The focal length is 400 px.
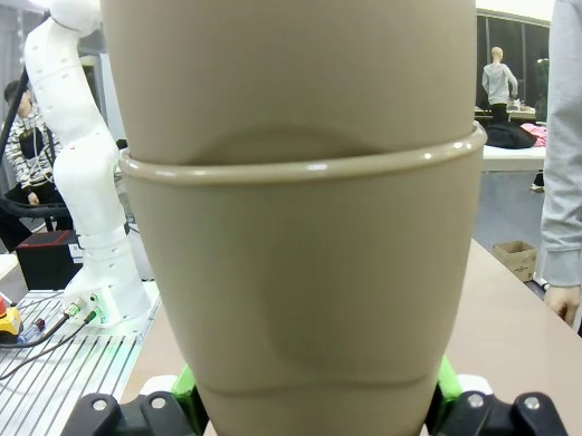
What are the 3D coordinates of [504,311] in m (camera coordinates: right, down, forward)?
(0.316, 0.138, 0.527)

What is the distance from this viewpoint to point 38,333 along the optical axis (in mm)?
744

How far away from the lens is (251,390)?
76mm

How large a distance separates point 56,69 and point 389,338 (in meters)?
0.790

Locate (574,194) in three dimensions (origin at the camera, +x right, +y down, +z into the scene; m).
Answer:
(0.458, -0.040, 0.536)

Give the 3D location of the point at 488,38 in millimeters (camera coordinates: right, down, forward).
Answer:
(2977, -2725, 5143)

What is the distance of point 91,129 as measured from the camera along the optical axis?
28.05 inches

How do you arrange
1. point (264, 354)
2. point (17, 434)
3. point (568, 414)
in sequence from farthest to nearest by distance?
point (17, 434) → point (568, 414) → point (264, 354)

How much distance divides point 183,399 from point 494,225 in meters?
3.640

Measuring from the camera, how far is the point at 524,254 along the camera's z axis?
2138 mm

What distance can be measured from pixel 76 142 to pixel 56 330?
1.274ft

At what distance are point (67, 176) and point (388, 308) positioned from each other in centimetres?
75.8

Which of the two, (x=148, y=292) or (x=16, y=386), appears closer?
(x=16, y=386)

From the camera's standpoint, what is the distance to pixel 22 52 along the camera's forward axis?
12.086 feet

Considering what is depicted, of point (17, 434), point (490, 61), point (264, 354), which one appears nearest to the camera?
point (264, 354)

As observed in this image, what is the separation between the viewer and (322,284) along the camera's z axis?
62 millimetres

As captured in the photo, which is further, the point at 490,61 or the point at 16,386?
the point at 490,61

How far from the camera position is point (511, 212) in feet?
11.647

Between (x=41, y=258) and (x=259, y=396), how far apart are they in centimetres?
234.5

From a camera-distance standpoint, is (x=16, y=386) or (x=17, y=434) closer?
(x=17, y=434)

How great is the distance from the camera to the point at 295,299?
0.209ft

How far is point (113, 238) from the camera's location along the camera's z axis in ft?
2.523

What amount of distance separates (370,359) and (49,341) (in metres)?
0.881
